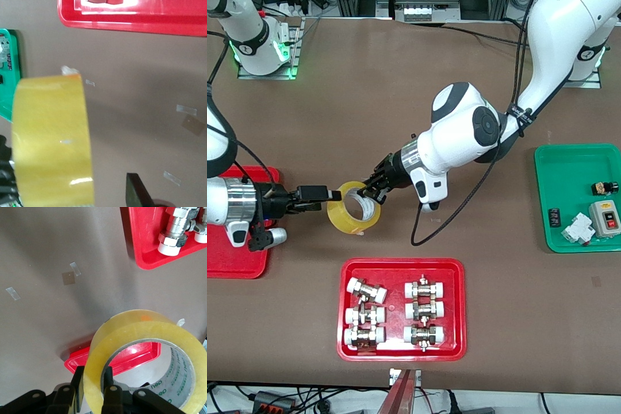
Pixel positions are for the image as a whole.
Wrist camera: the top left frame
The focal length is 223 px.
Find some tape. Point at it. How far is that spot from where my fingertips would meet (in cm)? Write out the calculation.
Where the fingertips would meet: at (63, 177), depth ≈ 16.4 cm
Tape: at (52, 142), depth ≈ 15.5 cm
Forward = object depth - fingertip depth = 15.5 - 16.4 = -0.9 cm
Right of the fingertips ≈ -0.7 cm
Down from the fingertips ≈ -2.8 cm
Distance = √(forward² + right² + down²) = √((-0.9)² + (-0.7)² + (-2.8)²) = 3.0 cm
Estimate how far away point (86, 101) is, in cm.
52.8
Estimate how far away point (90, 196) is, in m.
0.16
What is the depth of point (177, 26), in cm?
29.9
